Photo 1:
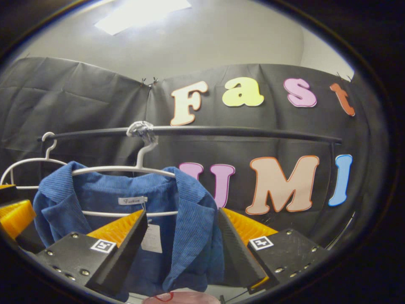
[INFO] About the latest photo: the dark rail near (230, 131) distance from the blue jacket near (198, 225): 0.21m.
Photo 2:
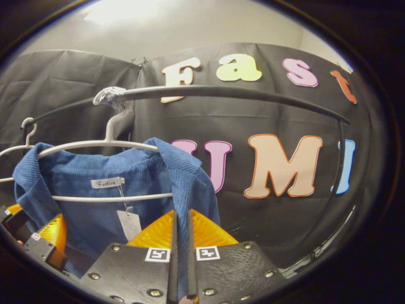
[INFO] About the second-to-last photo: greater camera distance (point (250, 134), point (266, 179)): Point (266, 179).
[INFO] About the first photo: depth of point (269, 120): 0.61m.
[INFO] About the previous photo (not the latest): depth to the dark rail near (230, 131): 0.23m.
